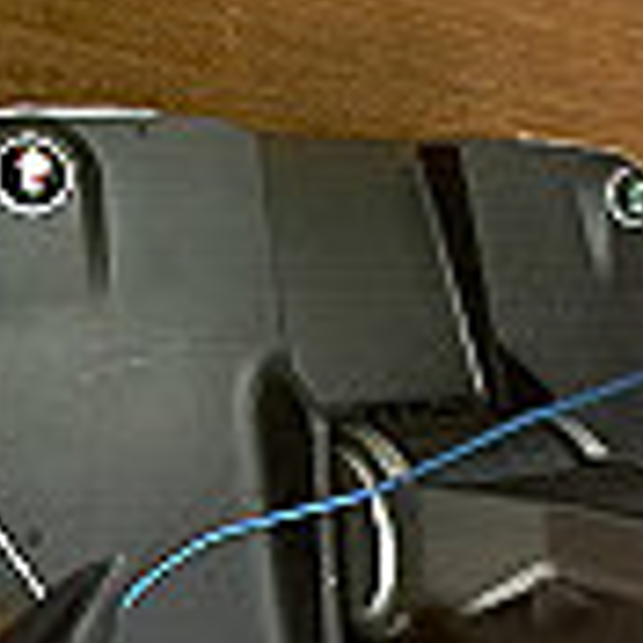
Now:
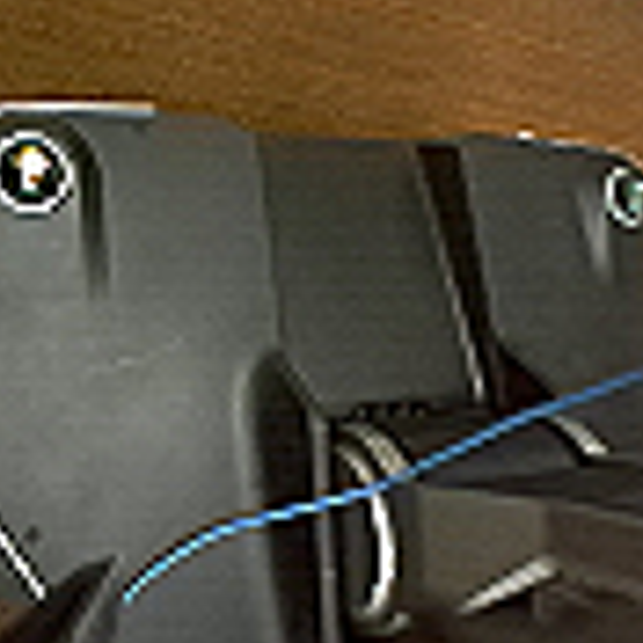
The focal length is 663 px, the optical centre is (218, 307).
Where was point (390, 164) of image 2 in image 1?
[391, 164]
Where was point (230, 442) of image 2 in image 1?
[230, 442]
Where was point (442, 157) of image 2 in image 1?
[442, 157]
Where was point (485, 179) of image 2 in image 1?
[487, 179]
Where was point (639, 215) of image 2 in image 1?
[641, 215]
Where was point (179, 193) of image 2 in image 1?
[179, 194]
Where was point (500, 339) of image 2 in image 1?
[500, 339]
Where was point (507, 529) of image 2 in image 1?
[509, 531]
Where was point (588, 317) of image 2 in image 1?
[589, 318]
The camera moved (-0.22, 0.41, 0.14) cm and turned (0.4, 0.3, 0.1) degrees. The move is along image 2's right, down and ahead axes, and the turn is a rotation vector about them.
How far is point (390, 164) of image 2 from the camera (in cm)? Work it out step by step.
In image 1: (391, 164)
Lens distortion: small
Corrected for the turn = (391, 164) rotated by (-0.4, -0.3, -0.1) degrees = (387, 169)
Disparity in y = 169 - 164 = 5 px, too small to triangulate
Depth by eye ≈ 60.2 cm
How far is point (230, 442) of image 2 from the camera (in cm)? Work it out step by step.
In image 1: (230, 442)
Lens distortion: small
Corrected for the turn = (230, 442) rotated by (-0.4, -0.3, -0.1) degrees = (227, 447)
Disparity in y = 447 - 442 = 5 px, too small to triangulate
Depth by eye ≈ 44.0 cm
